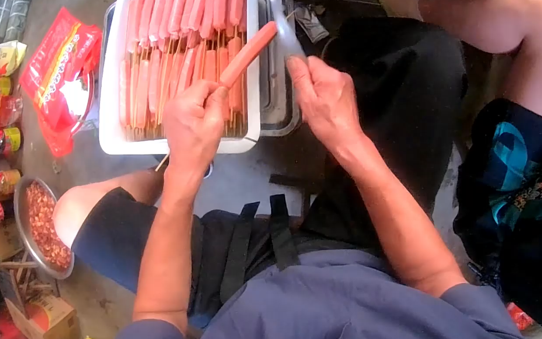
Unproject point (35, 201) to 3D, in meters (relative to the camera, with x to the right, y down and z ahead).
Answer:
(-0.933, 0.147, 0.753)

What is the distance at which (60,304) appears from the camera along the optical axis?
91.3 centimetres

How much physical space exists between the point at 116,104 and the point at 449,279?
23.11 inches

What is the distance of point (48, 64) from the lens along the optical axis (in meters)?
0.517

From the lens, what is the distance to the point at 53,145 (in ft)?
1.845

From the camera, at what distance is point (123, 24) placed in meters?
0.385

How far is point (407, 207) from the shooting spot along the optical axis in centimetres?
29.9

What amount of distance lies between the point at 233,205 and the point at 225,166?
115mm

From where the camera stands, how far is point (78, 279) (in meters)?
0.953

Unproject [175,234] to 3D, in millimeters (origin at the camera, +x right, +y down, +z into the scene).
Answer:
(-116, 81, 306)

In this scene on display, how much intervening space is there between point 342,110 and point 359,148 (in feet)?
0.155

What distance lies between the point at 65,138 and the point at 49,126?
7.1 cm

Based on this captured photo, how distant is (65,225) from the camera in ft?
1.023

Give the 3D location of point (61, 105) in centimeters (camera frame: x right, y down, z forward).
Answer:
(-55.3, -16.1, 53.2)

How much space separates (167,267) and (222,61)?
306 millimetres

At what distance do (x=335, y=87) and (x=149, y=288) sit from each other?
1.118 ft

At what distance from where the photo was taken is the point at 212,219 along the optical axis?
0.472 m

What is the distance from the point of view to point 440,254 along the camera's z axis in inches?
11.44
